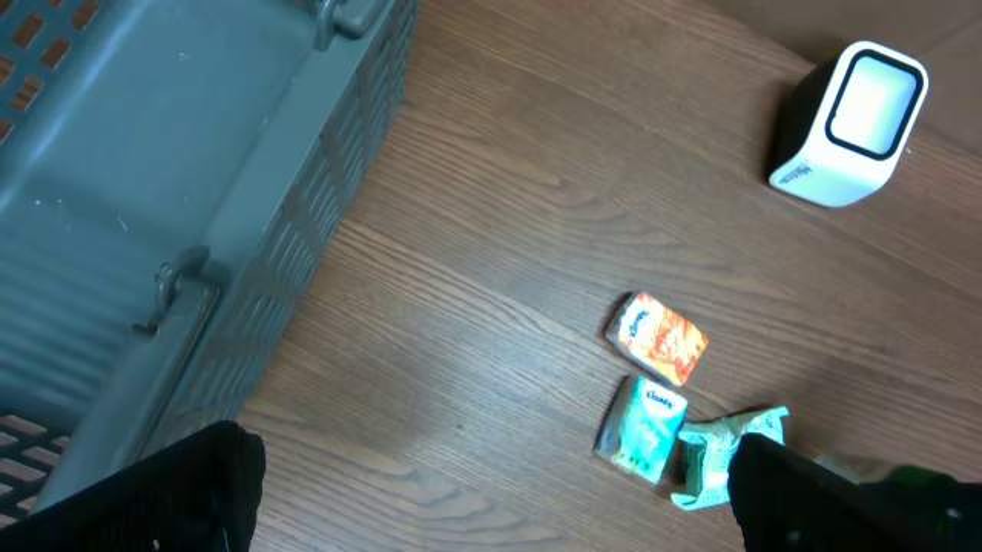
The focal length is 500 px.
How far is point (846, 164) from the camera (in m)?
0.440
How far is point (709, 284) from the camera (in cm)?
46.9
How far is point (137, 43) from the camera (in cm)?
39.3
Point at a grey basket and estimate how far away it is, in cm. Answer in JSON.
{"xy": [195, 109], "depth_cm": 39.3}
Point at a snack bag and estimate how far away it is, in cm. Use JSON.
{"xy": [660, 339], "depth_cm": 42.2}
